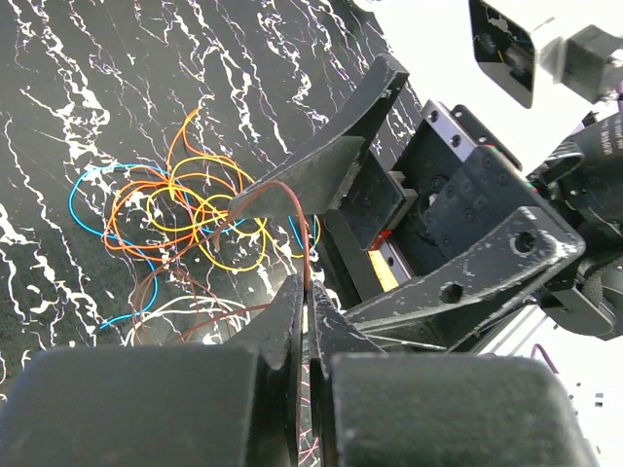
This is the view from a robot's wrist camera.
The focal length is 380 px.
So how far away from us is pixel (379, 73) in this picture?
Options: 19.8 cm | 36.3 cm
19.8 cm
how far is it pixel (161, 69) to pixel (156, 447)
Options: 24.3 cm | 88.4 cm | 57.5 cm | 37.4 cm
57.5 cm
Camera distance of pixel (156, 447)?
2.9 cm.
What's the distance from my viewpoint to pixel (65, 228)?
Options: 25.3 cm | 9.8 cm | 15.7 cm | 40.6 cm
40.6 cm
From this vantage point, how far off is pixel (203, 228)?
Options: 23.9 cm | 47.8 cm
47.8 cm
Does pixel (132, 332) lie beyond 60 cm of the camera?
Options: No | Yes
No
